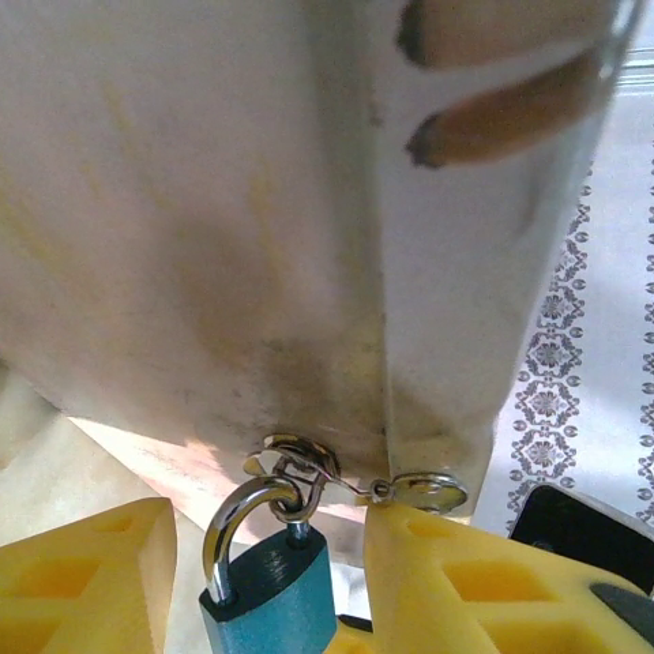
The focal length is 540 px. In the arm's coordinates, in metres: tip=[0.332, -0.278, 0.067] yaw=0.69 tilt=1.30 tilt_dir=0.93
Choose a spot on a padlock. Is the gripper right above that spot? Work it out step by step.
Padlock: pixel (267, 600)
Where the gripper would land: (226, 519)
Offset right in the picture: about -0.003 m
Offset up in the picture: about -0.013 m
Picture right, in the arm's axes = (cos(yaw), sin(yaw)) = (cos(0.69), sin(0.69)) = (0.771, 0.637)
Picture up, in the arm's axes = (-sin(yaw), cos(yaw)) = (-0.637, 0.771)
Move = offset right * picture right + offset up * picture up = -0.003 * (0.771, 0.637) + (-0.013) * (-0.637, 0.771) = (0.006, -0.012) m
Goal = tip + move = (0.332, -0.278) + (0.006, -0.012) = (0.338, -0.290) m
Distance to move = sqrt(0.006^2 + (-0.012)^2) = 0.013 m
Lined up (within 0.02 m)? 0.013 < 0.02, so yes
